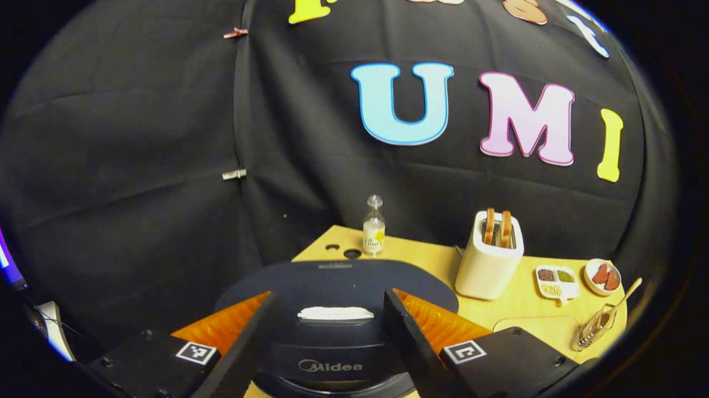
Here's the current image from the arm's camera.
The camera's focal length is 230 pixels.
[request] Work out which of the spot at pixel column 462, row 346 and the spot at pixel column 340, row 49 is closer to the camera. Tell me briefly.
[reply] It's the spot at pixel column 462, row 346.
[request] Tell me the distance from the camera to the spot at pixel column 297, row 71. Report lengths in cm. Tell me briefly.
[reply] About 70.6 cm.
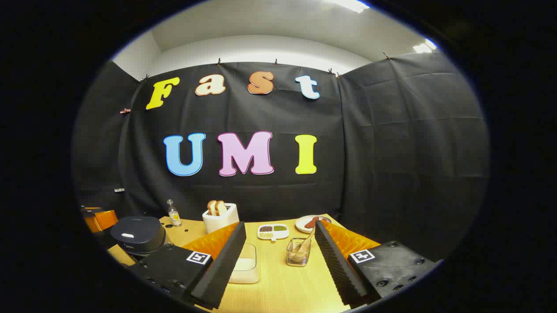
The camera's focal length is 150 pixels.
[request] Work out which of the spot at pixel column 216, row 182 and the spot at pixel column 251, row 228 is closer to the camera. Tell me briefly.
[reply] It's the spot at pixel column 251, row 228.
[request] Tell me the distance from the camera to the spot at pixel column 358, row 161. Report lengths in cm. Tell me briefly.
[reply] About 102.3 cm.
